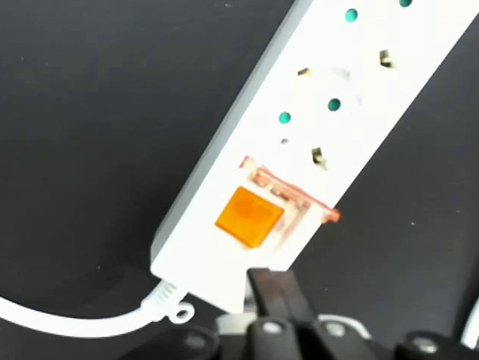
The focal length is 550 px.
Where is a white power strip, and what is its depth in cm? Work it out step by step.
Position in the image: (376, 22)
Edge pixels: (255, 69), (374, 153)
Size in pixels = sqrt((374 - 255)**2 + (153 - 69)**2) = 146 px
Real size ~ 5.5 cm
Distance from the camera = focal length * real size / size in pixels = 550 * 5.5 / 146 = 20.7 cm
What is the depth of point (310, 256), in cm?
26.3
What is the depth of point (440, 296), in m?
0.27
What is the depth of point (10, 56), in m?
0.23
